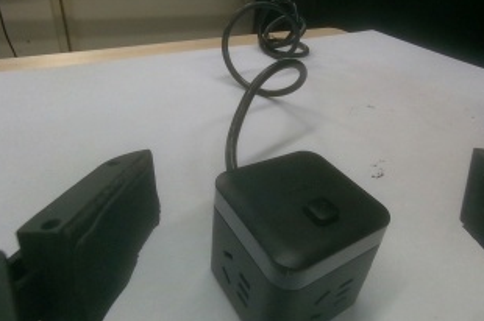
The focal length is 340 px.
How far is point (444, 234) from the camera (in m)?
0.223
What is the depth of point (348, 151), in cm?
29.2
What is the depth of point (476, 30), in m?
0.735
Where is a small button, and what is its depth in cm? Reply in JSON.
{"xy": [320, 211], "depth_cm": 13.4}
